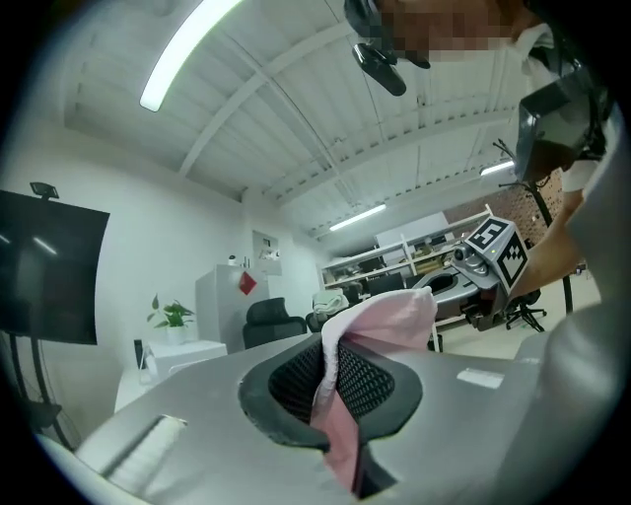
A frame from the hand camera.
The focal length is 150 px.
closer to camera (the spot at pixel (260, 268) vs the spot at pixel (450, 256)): The spot at pixel (260, 268)
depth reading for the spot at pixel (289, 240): 2.51 m
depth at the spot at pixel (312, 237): 3.81 m
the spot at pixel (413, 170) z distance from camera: 2.21 m
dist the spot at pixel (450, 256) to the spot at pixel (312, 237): 3.07 m
